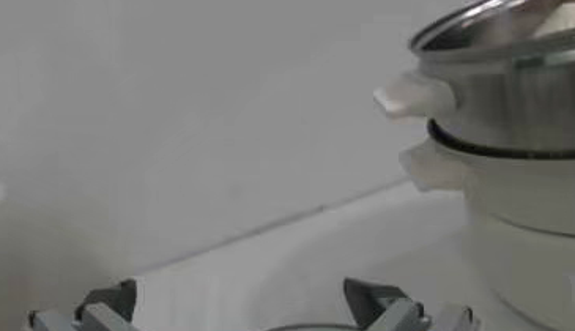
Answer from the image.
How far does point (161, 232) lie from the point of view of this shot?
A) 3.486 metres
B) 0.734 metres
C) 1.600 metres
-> B)
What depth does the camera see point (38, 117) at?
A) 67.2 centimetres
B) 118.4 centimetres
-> A)
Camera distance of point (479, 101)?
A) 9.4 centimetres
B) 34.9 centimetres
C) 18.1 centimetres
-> B)
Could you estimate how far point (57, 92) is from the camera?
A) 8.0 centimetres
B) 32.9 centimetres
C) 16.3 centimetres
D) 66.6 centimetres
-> D)
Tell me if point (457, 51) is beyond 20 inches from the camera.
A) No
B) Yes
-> A)
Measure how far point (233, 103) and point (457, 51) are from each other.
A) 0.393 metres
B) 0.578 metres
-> A)
